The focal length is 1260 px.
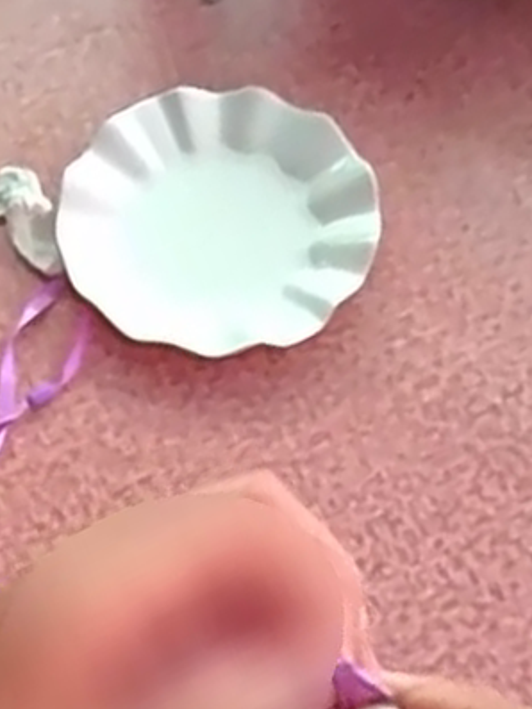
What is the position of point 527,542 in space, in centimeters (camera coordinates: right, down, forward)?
(13.4, 9.5, 66.3)

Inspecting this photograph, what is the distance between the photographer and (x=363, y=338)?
2.359 ft

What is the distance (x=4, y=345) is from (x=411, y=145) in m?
0.28

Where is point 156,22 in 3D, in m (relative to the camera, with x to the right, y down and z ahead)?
(-0.074, -0.224, 0.831)

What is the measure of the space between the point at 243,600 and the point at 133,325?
1.434 feet

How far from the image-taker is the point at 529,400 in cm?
70.0

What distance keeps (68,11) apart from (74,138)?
0.11 m

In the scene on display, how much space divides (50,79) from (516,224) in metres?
0.31

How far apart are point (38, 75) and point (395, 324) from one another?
0.964ft

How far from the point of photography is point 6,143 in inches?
31.08

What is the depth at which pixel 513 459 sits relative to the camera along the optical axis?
26.91 inches

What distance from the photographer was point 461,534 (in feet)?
2.18

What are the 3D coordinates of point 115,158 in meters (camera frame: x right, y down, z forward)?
(-0.092, -0.120, 0.756)

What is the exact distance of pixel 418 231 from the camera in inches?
29.59

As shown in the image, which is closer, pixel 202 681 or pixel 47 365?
pixel 202 681

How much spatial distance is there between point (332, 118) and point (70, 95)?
0.17 m

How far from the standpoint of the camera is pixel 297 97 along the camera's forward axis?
80.7 cm

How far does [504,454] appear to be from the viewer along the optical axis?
685 millimetres

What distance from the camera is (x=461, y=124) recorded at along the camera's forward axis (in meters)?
0.79
